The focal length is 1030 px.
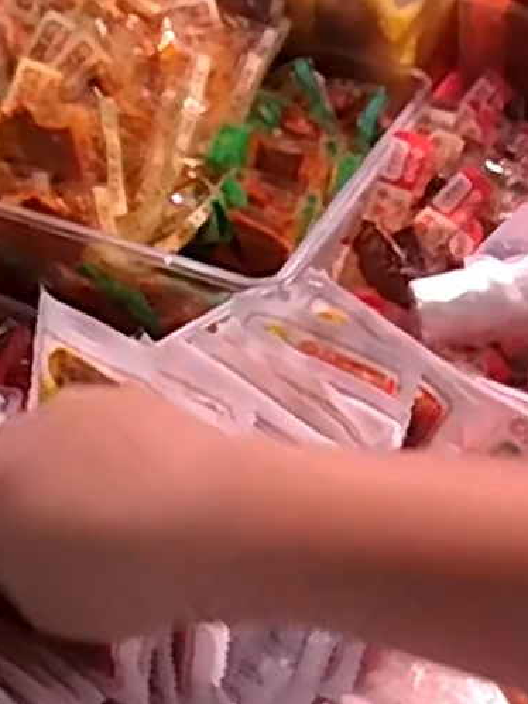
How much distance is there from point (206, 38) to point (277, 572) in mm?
626

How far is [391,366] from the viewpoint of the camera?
509mm

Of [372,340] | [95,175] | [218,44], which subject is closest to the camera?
[372,340]

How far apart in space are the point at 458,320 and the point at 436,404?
18.6 centimetres

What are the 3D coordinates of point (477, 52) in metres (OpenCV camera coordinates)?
(0.167, -0.229, 0.811)

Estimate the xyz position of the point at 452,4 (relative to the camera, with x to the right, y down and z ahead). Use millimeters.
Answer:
(147, -265, 812)

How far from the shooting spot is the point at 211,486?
10.11 inches

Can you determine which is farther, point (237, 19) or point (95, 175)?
point (237, 19)

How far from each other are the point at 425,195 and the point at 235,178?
0.134 m

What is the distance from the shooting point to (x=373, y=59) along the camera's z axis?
0.859 m

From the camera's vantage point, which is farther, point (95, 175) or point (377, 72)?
point (377, 72)

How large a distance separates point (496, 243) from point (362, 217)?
0.105 metres

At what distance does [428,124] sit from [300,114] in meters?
0.112

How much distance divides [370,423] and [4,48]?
0.439 metres

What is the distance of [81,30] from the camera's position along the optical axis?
2.457ft

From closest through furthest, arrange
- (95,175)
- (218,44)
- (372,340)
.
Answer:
(372,340), (95,175), (218,44)

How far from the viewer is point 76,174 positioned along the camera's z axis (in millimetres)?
711

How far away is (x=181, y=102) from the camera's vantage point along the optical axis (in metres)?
0.732

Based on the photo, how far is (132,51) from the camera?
760mm

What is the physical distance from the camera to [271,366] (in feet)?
1.629

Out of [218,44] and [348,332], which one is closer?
[348,332]

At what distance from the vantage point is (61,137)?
711 millimetres

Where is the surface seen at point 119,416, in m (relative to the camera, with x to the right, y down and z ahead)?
(-0.038, 0.018, 0.284)
